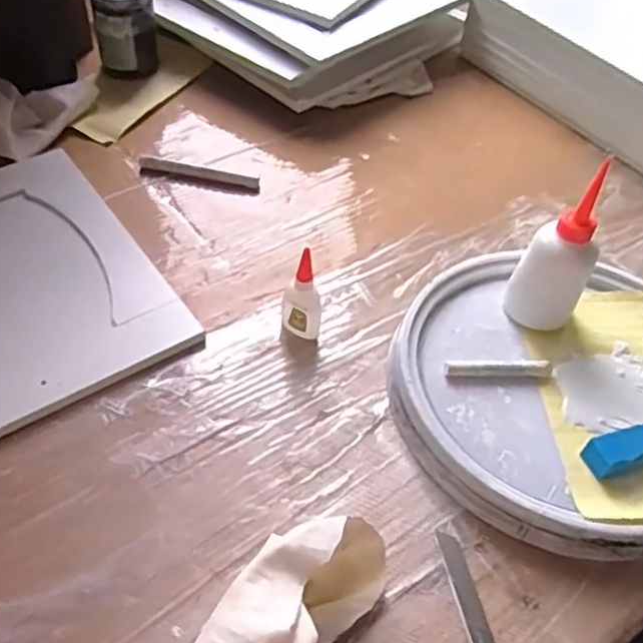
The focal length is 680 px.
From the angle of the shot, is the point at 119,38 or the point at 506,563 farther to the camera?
the point at 119,38

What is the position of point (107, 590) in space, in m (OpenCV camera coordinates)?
(-0.156, 0.196, 0.476)

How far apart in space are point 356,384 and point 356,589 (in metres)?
0.19

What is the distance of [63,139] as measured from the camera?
0.81m

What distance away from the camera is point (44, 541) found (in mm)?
493

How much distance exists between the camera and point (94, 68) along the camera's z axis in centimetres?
93.9

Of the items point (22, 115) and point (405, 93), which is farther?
point (405, 93)

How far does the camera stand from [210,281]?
685 millimetres

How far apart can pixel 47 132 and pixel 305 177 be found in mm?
320

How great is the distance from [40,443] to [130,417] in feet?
0.25

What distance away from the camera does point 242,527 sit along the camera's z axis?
1.698ft

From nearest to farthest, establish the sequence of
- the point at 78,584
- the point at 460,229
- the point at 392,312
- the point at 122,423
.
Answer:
the point at 78,584 < the point at 122,423 < the point at 392,312 < the point at 460,229

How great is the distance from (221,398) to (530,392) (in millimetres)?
269

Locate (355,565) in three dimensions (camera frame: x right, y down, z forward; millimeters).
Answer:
(24, 176, 485)

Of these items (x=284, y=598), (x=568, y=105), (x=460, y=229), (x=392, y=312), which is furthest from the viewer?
(x=568, y=105)

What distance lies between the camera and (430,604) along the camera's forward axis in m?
0.49

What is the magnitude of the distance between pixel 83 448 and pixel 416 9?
71.5cm

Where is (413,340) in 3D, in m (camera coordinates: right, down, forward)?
(0.082, 0.017, 0.619)

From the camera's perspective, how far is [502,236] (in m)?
0.75

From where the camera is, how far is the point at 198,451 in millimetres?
559

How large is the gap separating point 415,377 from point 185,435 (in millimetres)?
203

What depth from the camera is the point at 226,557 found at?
500 millimetres
